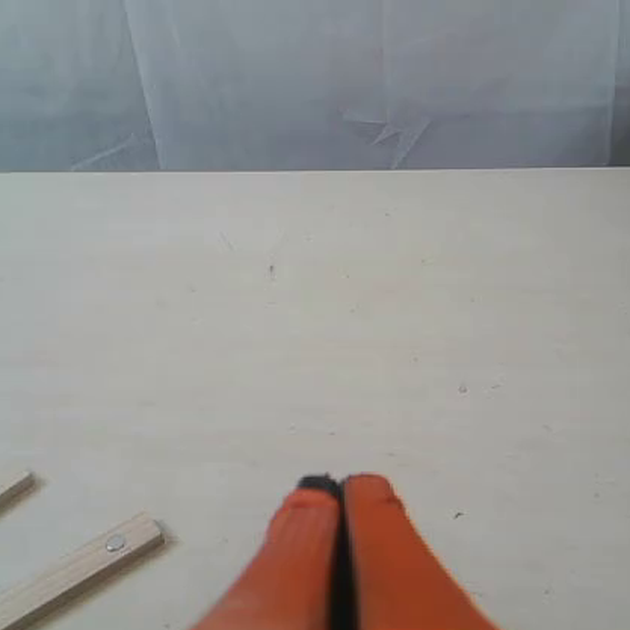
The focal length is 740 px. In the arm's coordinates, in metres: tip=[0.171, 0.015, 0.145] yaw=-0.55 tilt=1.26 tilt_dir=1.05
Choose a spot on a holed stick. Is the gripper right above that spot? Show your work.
Holed stick: at (29, 606)
Where the gripper would land: below the image
Error right in the image: about -0.134 m
Error up in the image: about 0.095 m
Image right, in the arm's axes = (cos(yaw), sin(yaw)) = (cos(-0.55), sin(-0.55)) = (0.853, -0.523)
Image up, in the arm's axes = (-sin(yaw), cos(yaw)) = (0.523, 0.853)
Move = error right * image right + error up * image up = -0.134 * (0.853, -0.523) + 0.095 * (0.523, 0.853) = (-0.065, 0.151) m
Goal = tip + move = (0.171, 0.015) + (-0.065, 0.151) = (0.106, 0.166) m
Distance to move = sqrt((-0.065)^2 + 0.151^2) = 0.164 m
Lined up (within 0.02 m)? 0.164 >= 0.02, so no
